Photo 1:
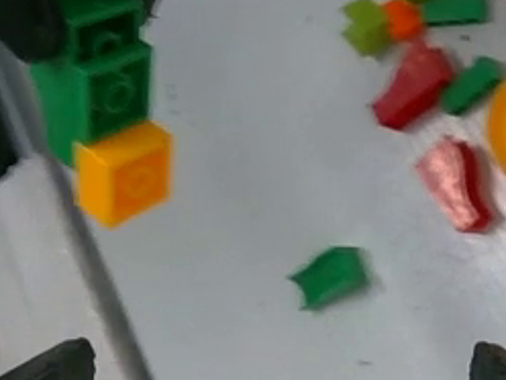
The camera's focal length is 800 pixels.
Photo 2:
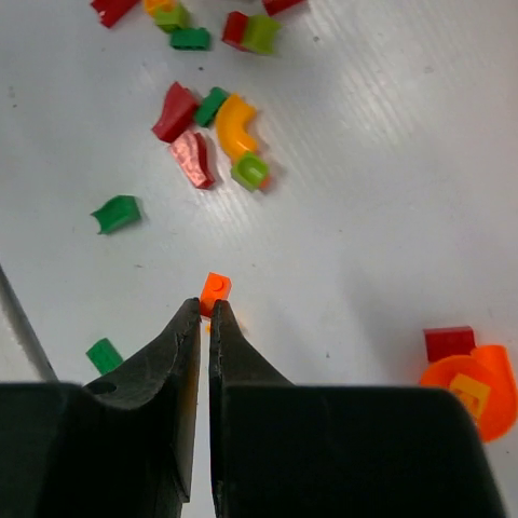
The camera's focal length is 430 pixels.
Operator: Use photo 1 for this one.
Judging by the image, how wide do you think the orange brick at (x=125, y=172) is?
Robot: about 0.019 m
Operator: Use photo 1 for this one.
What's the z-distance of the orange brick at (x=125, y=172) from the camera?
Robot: about 0.149 m
